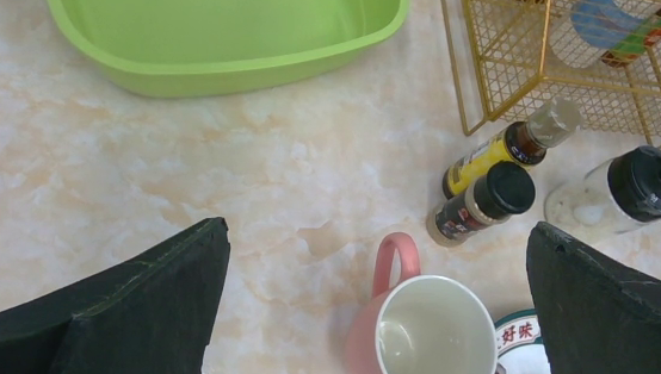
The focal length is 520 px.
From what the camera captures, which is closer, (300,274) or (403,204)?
(300,274)

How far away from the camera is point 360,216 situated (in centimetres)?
43.9

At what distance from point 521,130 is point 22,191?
35.9 cm

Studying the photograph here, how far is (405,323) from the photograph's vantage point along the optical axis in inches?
15.49

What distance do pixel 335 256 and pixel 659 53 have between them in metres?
0.525

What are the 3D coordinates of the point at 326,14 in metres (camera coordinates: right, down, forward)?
(-0.003, -0.169, 0.500)

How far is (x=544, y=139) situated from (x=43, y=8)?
1.328 feet

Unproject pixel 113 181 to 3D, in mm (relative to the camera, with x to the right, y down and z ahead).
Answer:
(-159, -4, 394)

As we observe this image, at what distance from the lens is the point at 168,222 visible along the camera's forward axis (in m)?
0.395

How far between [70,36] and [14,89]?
0.095 meters

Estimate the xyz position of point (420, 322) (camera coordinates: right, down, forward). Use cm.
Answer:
(6.7, 9.9, 37.7)

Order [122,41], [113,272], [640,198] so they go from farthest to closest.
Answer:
1. [122,41]
2. [640,198]
3. [113,272]

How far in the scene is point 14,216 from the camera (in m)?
0.369

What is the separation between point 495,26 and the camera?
0.561m

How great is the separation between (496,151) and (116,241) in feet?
0.942

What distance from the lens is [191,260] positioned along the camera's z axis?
0.125 meters

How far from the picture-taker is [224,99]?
0.443 metres

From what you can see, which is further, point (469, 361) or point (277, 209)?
point (277, 209)

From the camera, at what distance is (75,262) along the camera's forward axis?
0.369 m

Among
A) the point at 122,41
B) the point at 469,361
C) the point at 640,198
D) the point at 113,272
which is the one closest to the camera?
the point at 113,272

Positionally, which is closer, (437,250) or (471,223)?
(471,223)

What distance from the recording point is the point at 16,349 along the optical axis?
6.8cm

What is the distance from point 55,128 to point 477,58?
1.242 ft
